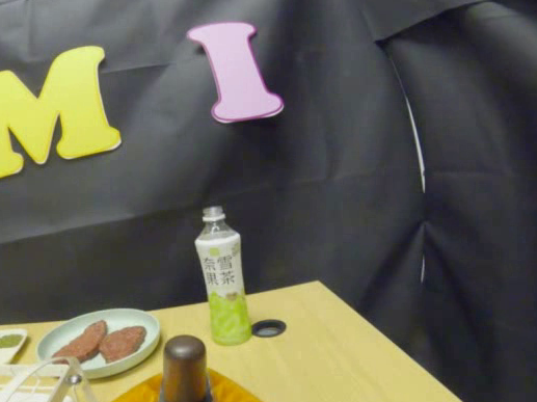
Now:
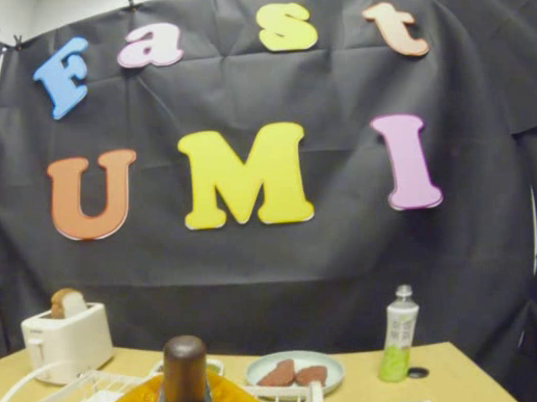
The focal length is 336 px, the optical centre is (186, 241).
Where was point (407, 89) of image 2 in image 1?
[240, 1]
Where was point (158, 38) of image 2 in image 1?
out of view
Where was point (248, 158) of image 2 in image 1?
[42, 90]
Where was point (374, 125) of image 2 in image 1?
[191, 35]
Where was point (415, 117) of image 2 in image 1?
[245, 24]
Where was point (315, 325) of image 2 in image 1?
[144, 274]
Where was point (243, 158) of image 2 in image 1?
[37, 91]
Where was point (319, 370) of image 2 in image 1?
[133, 332]
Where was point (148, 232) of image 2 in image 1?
out of view
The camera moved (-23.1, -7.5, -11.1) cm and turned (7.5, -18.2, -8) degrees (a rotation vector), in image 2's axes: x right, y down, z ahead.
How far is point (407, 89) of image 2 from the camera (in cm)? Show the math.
Match in image 1: (240, 1)
Lens distortion: too large to triangulate
Depth ≈ 72.2 cm
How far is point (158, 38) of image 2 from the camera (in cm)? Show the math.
Match in image 1: out of view, so can't triangulate
Depth ≈ 92.4 cm
